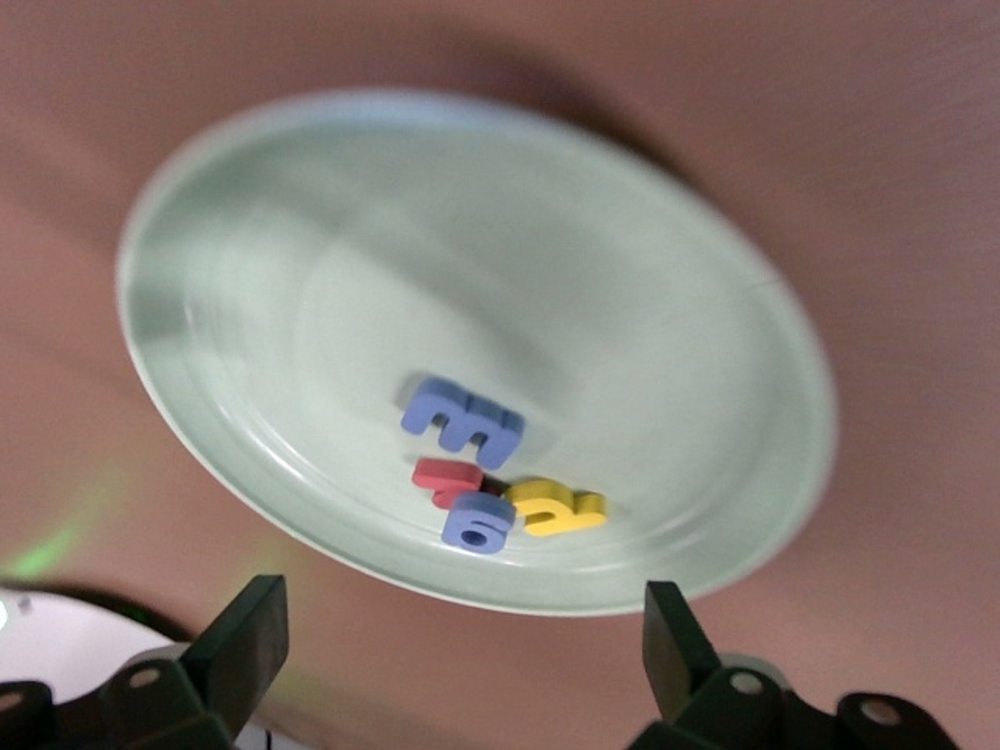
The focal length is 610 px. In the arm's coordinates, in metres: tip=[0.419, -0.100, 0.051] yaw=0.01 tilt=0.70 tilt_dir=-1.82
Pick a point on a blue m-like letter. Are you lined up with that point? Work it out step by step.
Blue m-like letter: at (460, 422)
Going straight down, the gripper lands at: (505, 467)
Offset right in the image ≈ -0.014 m
Offset up in the image ≈ 0.018 m
Image right, in the arm's axes = (cos(yaw), sin(yaw)) = (cos(0.01), sin(0.01)) = (1.000, 0.010)
Image up, in the arm's axes = (-sin(yaw), cos(yaw)) = (-0.010, 1.000)
Move = offset right · image right + offset up · image up = -0.014 · (1.000, 0.010) + 0.018 · (-0.010, 1.000) = (-0.014, 0.018) m
Goal = tip + move = (0.419, -0.100) + (-0.014, 0.018) = (0.405, -0.082) m
Distance to move = √((-0.014)² + 0.018²) = 0.023 m
Lined up (within 0.02 m)? 0.023 ≥ 0.02, so no
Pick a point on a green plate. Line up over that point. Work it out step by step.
Green plate: at (469, 250)
Going straight down, the gripper lands at: (505, 467)
Offset right in the image ≈ -0.009 m
Offset up in the image ≈ 0.077 m
Image right, in the arm's axes = (cos(yaw), sin(yaw)) = (cos(0.01), sin(0.01)) = (1.000, 0.010)
Image up, in the arm's axes = (-sin(yaw), cos(yaw)) = (-0.010, 1.000)
Move = offset right · image right + offset up · image up = -0.009 · (1.000, 0.010) + 0.077 · (-0.010, 1.000) = (-0.010, 0.077) m
Goal = tip + move = (0.419, -0.100) + (-0.010, 0.077) = (0.409, -0.023) m
Distance to move = √((-0.010)² + 0.077²) = 0.078 m
Lined up to begin with (within 0.02 m)? 0.078 ≥ 0.02, so no
